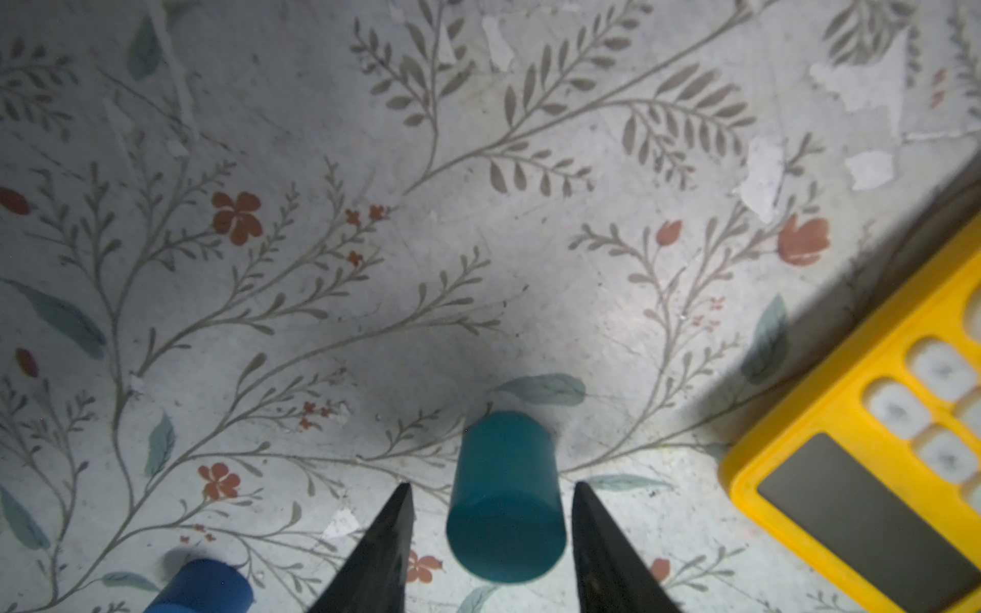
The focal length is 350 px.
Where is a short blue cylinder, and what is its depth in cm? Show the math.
Pixel: (506, 524)
Opposite edges: (450, 505), (558, 490)
Size in the image = sqrt((558 - 450)^2 + (505 - 490)^2) = 109 px
Real size: about 2.6 cm
Depth = focal length * real size / size in the image = 350 * 2.6 / 109 = 8.3 cm
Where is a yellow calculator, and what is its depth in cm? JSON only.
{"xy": [853, 471], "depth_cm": 8.5}
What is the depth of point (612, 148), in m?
0.081
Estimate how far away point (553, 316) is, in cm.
9.5
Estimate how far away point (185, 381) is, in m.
0.108
